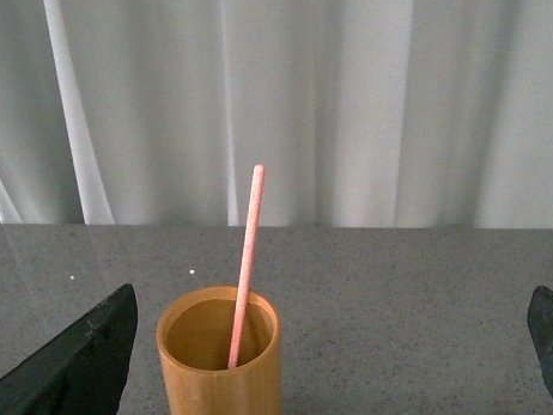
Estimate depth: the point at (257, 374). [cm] About 29.9 cm from the camera.
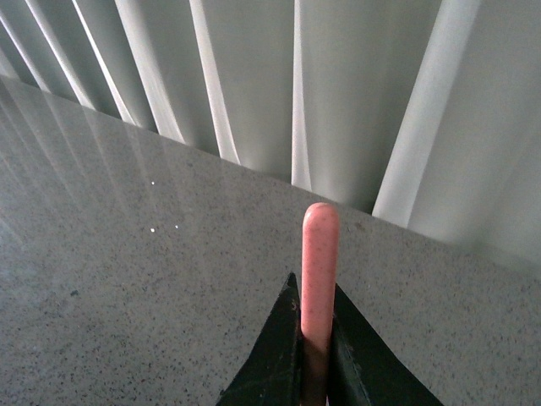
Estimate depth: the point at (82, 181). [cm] About 52.6 cm from the camera.
